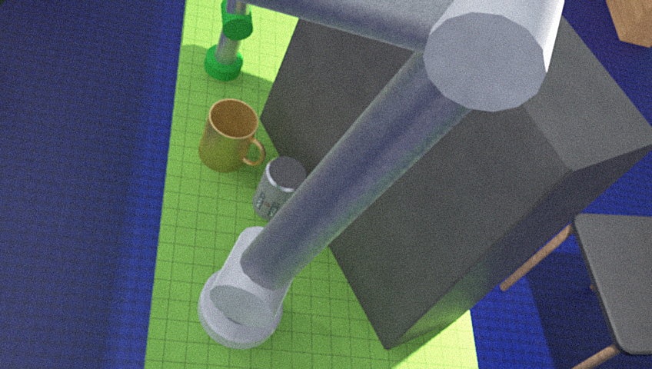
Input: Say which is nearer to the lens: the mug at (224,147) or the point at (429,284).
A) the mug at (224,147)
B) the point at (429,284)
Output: B) the point at (429,284)
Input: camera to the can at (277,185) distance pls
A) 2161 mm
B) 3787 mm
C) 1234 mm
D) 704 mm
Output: C) 1234 mm
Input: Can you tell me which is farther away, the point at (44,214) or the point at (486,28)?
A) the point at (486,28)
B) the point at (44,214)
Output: B) the point at (44,214)
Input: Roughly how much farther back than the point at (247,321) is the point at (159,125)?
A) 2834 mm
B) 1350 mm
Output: B) 1350 mm
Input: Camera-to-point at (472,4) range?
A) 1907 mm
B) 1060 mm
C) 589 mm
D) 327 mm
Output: C) 589 mm
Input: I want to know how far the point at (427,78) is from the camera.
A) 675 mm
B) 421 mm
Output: A) 675 mm
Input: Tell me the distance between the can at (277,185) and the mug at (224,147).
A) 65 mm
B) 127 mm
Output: B) 127 mm
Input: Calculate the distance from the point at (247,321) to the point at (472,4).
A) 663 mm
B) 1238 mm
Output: A) 663 mm
